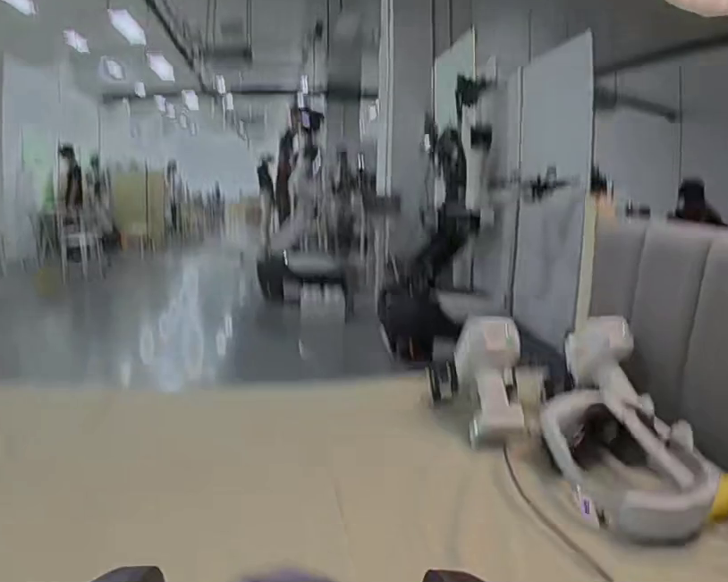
Looking at the spot at pixel (218, 124) and the spot at pixel (328, 183), the camera sits closer to the spot at pixel (328, 183).
In camera coordinates, the spot at pixel (502, 261) has a depth of 3.70 m.
The Euclidean distance from the spot at pixel (396, 180) to the spot at pixel (205, 552) measures 5.58 m.
